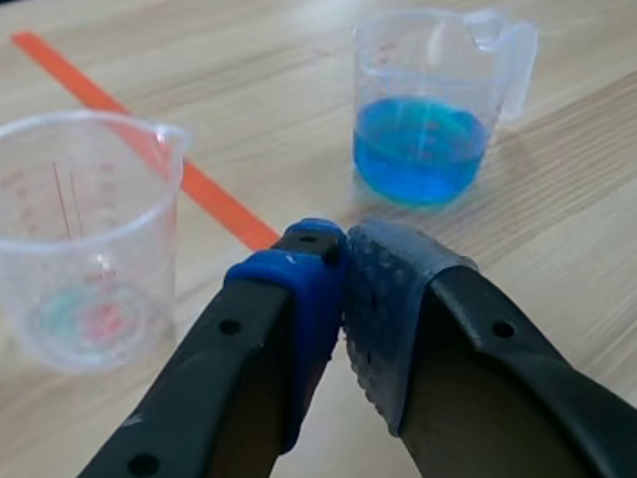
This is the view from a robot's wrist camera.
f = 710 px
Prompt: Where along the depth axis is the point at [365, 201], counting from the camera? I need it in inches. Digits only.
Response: 16.7

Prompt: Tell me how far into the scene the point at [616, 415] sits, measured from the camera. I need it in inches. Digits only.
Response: 2.6

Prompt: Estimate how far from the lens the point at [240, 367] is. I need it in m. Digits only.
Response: 0.075

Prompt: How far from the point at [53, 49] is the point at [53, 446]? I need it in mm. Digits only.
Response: 377

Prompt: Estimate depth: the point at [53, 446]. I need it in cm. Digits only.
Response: 27.8

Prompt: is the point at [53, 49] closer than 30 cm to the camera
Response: no

